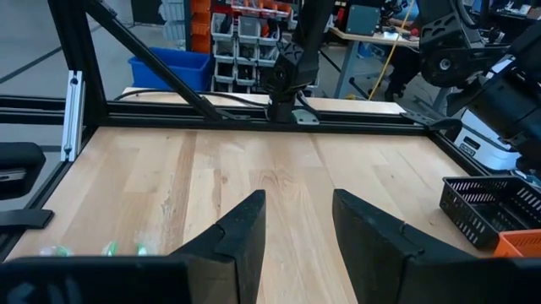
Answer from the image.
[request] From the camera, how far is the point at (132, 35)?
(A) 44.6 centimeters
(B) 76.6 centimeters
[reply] A
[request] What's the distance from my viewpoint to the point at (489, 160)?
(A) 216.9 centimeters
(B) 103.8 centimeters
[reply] A
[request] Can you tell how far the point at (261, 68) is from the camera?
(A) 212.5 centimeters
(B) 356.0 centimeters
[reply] A
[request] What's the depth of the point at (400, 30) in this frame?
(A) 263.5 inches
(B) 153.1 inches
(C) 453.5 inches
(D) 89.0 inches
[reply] D
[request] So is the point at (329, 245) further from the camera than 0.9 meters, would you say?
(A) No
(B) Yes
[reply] A
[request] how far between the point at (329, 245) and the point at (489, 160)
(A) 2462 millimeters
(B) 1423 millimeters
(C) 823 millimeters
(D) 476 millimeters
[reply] A
